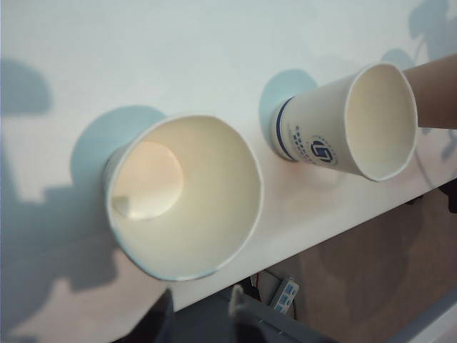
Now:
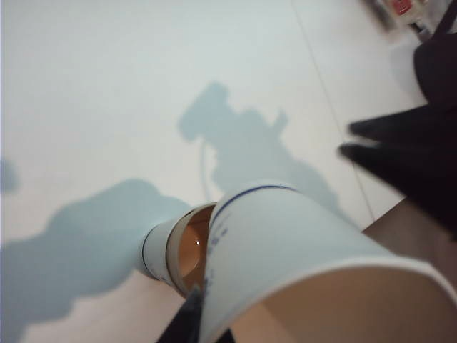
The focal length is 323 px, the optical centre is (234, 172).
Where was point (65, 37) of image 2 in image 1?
out of view
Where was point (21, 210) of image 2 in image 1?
[168, 34]
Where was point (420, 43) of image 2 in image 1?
out of view
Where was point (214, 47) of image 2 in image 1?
out of view
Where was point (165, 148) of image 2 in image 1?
[314, 11]
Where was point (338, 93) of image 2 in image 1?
out of view
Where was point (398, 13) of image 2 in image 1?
out of view
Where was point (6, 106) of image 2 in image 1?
out of view
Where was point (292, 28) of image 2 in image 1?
out of view
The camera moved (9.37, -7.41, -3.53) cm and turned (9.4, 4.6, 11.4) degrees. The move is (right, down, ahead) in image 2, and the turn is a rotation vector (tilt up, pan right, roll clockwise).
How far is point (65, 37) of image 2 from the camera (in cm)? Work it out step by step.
Same point in image 1: out of view, so can't triangulate
Estimated depth ≈ 30.4 cm
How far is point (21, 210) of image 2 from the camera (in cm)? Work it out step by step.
Same point in image 1: (168, 34)
Lens distortion: small
With the camera's turn undone = (168, 34) rotated by (-9.4, -4.6, -11.4) degrees = (124, 108)
Disparity in x = 124 − 21 = 103 px
Pixels from centre = 124 − 234 = -110 px
Depth = (focal length × move right − pixels from centre × move ahead) / disparity = (323 × 9.37 − (-110) × (-3.53)) / 103 = (3026.51 − 388.3) / 103 = 2638.21 / 103 = 25.6 cm
